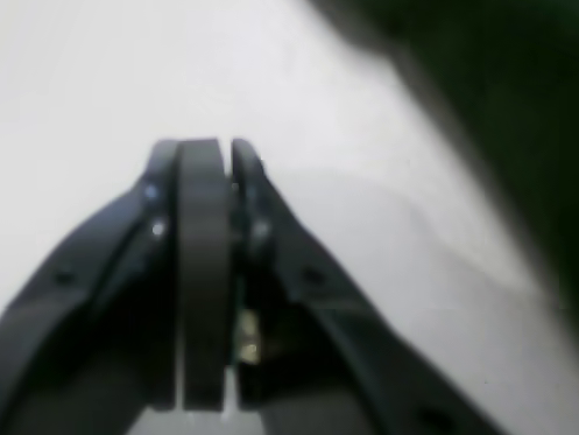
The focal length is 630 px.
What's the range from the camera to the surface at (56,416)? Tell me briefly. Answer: Around 72mm.
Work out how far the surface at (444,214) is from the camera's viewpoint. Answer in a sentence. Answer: The depth is 136mm.
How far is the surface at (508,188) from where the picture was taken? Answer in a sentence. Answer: I'd say 135mm.
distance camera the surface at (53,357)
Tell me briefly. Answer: Approximately 69mm.
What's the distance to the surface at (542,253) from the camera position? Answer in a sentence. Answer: Its depth is about 136mm.
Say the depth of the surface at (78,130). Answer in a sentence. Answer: It's roughly 138mm from the lens.
